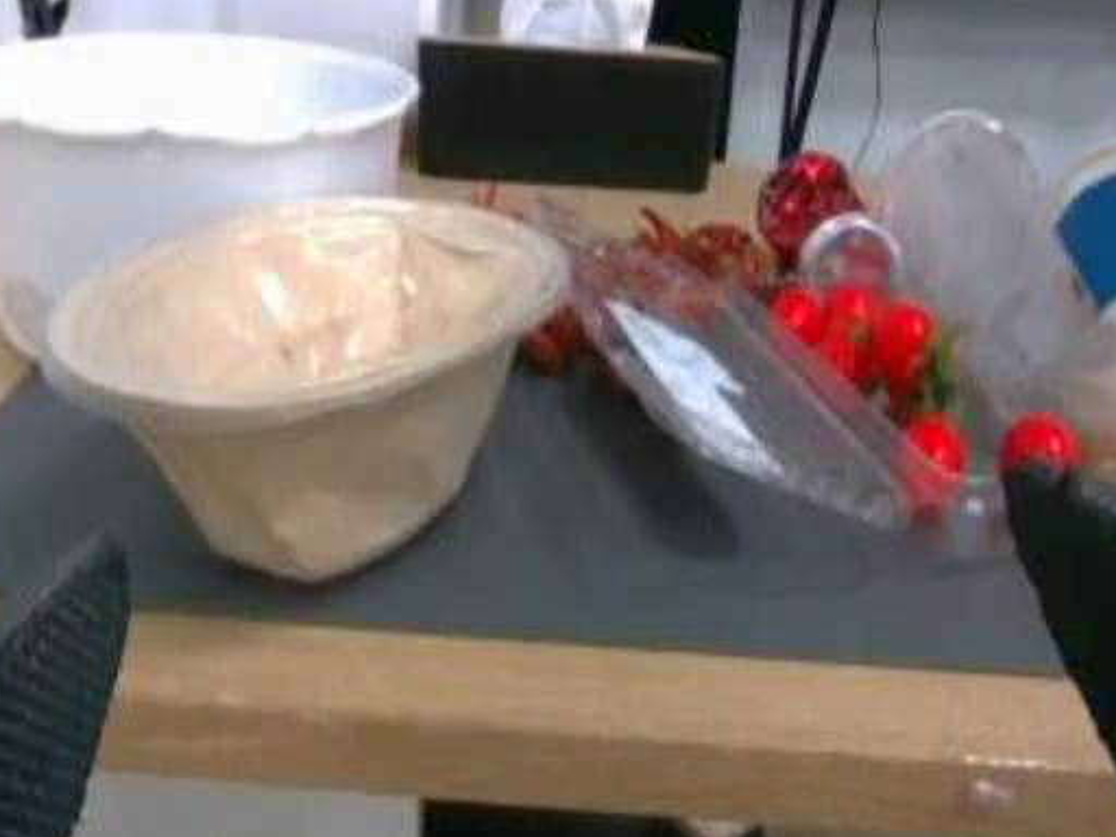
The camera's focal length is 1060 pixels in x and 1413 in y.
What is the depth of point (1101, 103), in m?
2.78
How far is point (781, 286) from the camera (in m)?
0.52
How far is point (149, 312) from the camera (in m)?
0.34
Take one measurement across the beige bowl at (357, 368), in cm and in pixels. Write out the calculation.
Actual size ≈ 12.1 cm
Opposite edges: (215, 224), (463, 475)
Size in pixels = sqrt((463 - 215)^2 + (475 - 224)^2) = 353 px
